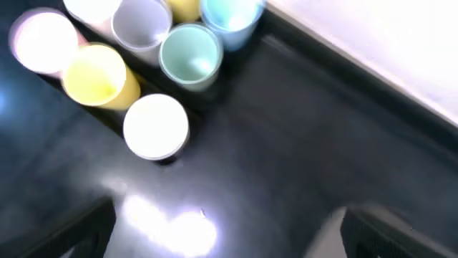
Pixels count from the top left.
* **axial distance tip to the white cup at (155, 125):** 194 millimetres.
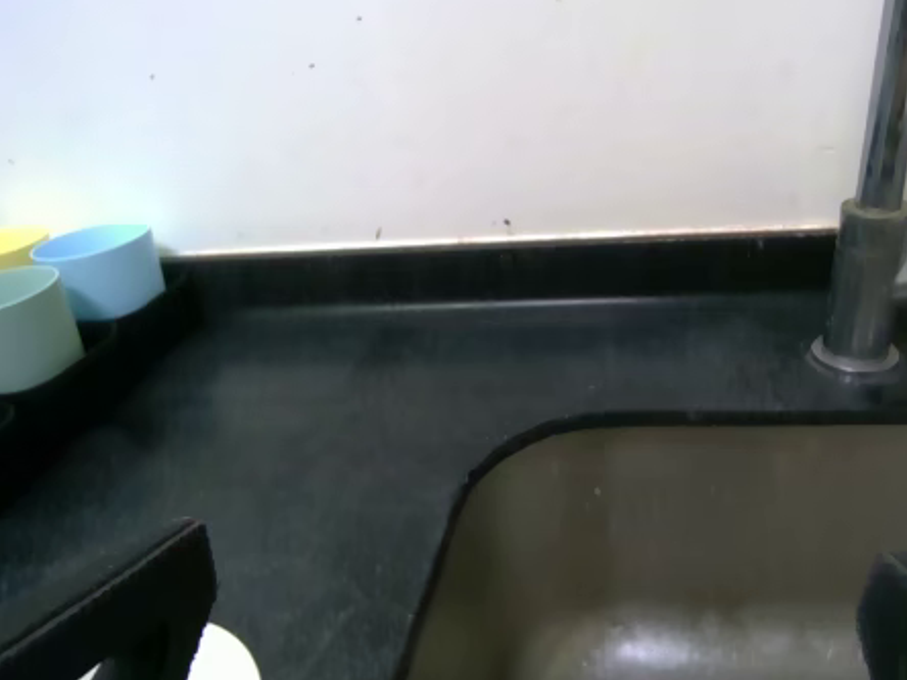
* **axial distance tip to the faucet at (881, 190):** 288 millimetres.
